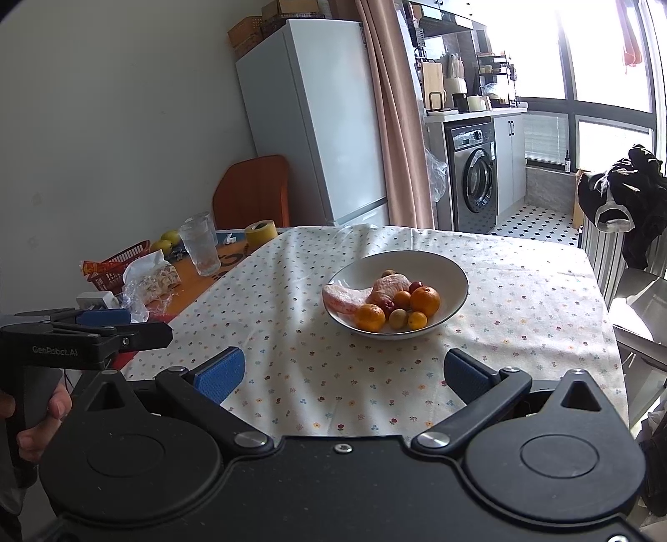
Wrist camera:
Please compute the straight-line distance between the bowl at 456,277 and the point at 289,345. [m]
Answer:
Somewhere around 0.26 m.
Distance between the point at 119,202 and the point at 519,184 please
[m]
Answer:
approx 2.87 m
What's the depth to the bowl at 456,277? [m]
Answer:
About 0.44 m from the camera.
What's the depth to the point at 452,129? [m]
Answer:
It's about 1.58 m away.
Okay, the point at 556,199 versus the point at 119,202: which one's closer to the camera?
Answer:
The point at 119,202 is closer to the camera.
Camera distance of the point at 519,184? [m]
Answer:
2.33 m, roughly.
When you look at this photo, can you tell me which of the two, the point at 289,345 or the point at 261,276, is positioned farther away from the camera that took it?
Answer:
The point at 261,276, it's more distant.
